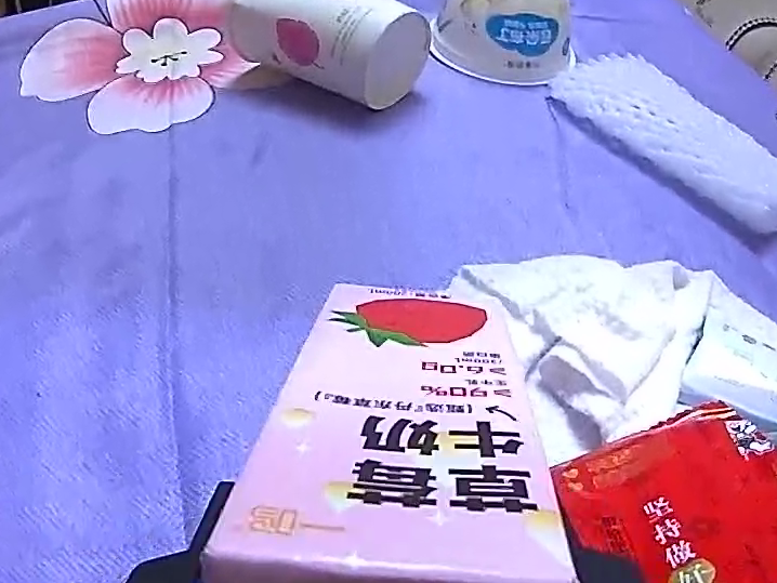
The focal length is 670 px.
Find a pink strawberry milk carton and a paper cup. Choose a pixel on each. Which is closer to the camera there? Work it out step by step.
Pink strawberry milk carton: pixel (383, 566), depth ≈ 8.0 cm
Paper cup: pixel (305, 20), depth ≈ 28.4 cm
Compare the depths: 8.0 < 28.4
Closer to the camera: pink strawberry milk carton
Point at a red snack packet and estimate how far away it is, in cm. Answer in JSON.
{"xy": [733, 537], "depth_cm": 12.3}
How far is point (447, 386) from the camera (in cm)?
12.8
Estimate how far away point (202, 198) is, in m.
0.26
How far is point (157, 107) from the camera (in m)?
0.31
